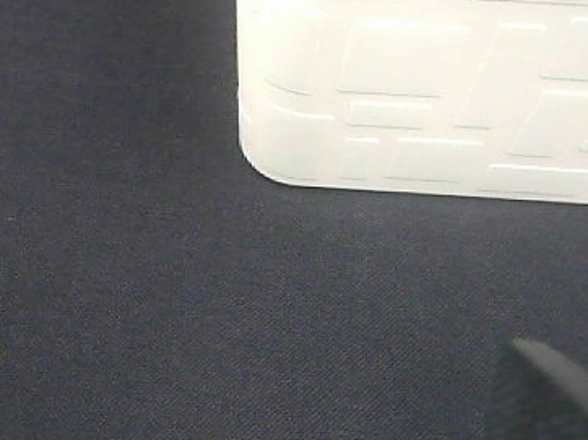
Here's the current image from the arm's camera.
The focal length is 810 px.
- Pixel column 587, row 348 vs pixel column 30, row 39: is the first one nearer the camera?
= Yep.
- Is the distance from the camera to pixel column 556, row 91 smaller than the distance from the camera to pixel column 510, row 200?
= Yep.
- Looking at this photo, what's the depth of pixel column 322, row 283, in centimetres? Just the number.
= 40.5
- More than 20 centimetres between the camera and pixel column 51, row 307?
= Yep.
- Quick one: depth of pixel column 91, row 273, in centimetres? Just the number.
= 39.4
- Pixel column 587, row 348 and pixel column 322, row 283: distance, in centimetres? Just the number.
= 12.7
